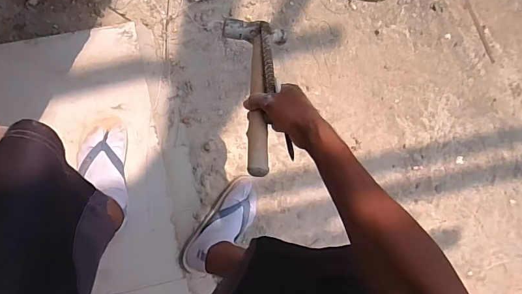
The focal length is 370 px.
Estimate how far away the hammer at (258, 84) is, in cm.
58.2
